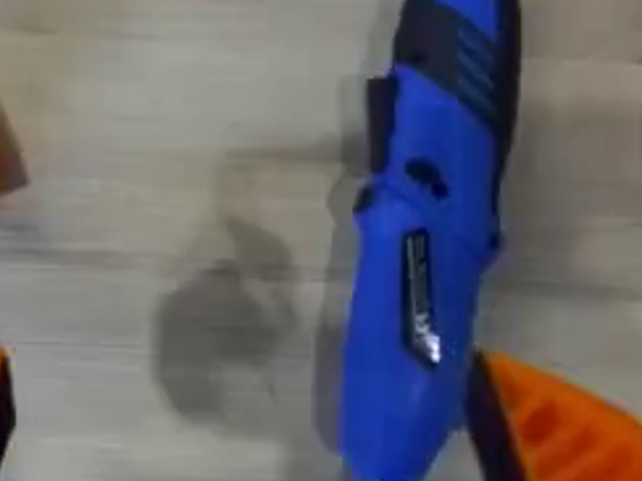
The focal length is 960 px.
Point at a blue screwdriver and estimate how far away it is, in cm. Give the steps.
Location: (445, 93)
Edge pixels: (357, 221), (499, 234)
Apparent size = √((499 − 357)² + (234 − 221)²) = 143 px
Physical size ≈ 5.1 cm
Depth = focal length × physical size ÷ apparent size = 960 × 5.1 ÷ 143 = 34.2 cm
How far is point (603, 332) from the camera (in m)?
0.38
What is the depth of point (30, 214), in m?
0.39
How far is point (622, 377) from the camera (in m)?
0.38
